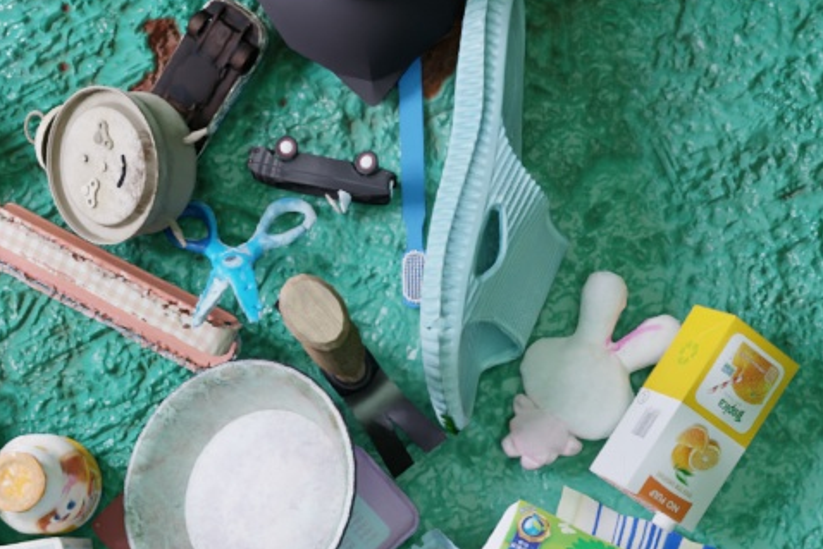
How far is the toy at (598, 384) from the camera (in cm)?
95.3
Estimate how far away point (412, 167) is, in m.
0.97
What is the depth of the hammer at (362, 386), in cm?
83.7
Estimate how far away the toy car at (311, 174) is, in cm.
97.2
